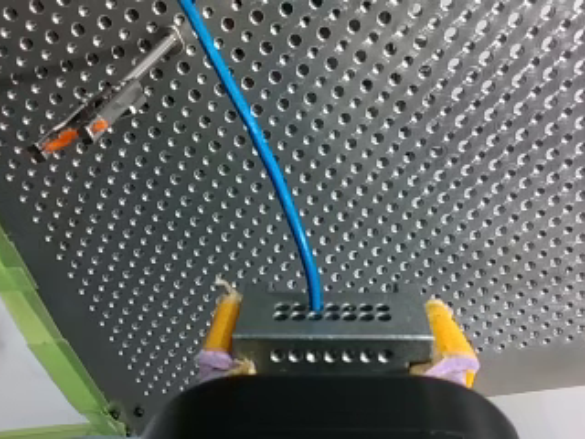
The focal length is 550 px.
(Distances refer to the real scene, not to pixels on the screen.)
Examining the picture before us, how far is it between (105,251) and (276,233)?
15.2 centimetres

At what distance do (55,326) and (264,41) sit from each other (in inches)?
13.73

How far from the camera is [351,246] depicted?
454mm

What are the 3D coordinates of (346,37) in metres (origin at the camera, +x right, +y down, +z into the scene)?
(0.036, -0.120, 0.365)

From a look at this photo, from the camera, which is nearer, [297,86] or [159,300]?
[297,86]

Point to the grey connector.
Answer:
[331, 333]

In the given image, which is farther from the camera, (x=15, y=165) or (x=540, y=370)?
(x=540, y=370)

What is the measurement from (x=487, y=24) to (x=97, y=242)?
0.349m

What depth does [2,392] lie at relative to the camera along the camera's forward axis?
611 millimetres

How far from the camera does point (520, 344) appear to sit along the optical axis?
0.494 m

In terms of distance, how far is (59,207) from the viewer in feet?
1.527

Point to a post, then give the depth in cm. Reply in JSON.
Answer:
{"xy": [119, 92], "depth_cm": 27.1}

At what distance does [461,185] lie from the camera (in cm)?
41.4

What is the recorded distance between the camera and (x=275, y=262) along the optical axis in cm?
47.2

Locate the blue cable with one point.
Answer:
[256,136]

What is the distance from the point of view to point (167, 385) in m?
0.574

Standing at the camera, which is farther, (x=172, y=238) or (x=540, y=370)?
(x=540, y=370)

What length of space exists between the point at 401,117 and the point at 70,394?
457 millimetres

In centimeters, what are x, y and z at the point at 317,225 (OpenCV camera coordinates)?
(2.0, 0.5, 44.8)

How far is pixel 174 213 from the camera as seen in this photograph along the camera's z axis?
1.496ft
